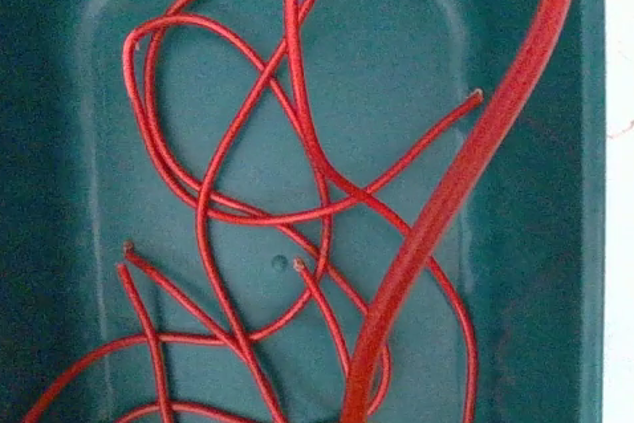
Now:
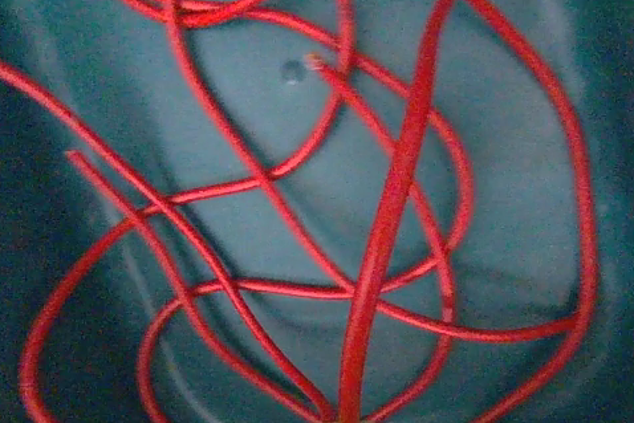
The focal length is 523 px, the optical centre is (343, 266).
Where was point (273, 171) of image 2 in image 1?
[250, 334]
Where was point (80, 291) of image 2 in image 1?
[60, 395]
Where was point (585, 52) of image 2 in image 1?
[480, 306]
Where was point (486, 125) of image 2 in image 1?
[408, 334]
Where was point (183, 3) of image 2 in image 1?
[212, 197]
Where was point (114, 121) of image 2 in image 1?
[128, 262]
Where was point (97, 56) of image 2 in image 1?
[130, 212]
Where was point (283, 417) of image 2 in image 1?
out of view
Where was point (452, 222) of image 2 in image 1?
[372, 396]
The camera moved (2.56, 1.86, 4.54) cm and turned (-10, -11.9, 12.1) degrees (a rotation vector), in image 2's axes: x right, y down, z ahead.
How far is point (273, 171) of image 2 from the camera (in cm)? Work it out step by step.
In image 1: (250, 334)
Lens distortion: small
Without the rotation = (250, 334) rotated by (10, 11.9, -12.1) degrees = (366, 249)
Disparity in x = 366 − 273 = 93 px
Pixels from centre = 366 − 343 = 23 px
Depth = (focal length × move right − pixels from centre × move ahead) / disparity = (523 × 2.56 − 23 × 4.54) / 93 = (1338.88 − 104.42) / 93 = 1234.46 / 93 = 13.3 cm
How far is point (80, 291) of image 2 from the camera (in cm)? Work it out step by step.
In image 1: (60, 395)
Lens distortion: small
Without the rotation = (60, 395) rotated by (10, 11.9, -12.1) degrees = (214, 335)
Disparity in x = 214 − 80 = 134 px
Pixels from centre = 214 − 343 = -129 px
Depth = (focal length × move right − pixels from centre × move ahead) / disparity = (523 × 2.56 − (-129) × 4.54) / 134 = (1338.88 − (-585.66)) / 134 = 1924.54 / 134 = 14.4 cm
